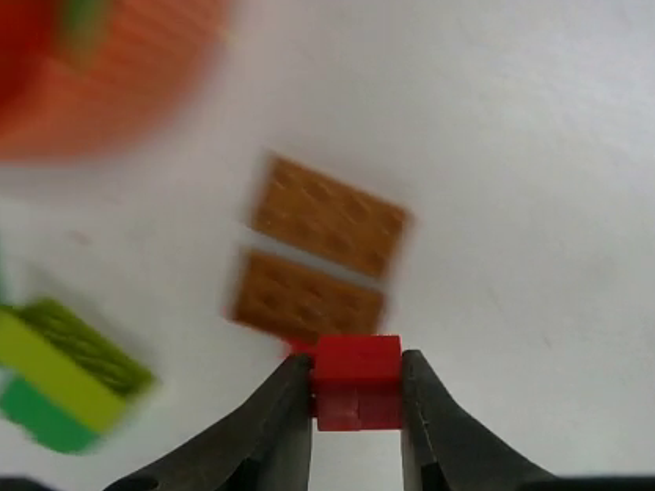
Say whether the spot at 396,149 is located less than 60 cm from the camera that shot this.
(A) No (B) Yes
B
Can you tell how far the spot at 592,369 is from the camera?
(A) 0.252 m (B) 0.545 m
A
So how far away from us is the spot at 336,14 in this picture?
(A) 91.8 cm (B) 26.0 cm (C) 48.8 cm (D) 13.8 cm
B
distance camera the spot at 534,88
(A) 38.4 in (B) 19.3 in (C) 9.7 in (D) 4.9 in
C
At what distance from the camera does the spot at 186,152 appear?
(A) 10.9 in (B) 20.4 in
A
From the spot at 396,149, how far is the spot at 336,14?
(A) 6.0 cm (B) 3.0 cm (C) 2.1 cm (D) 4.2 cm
A
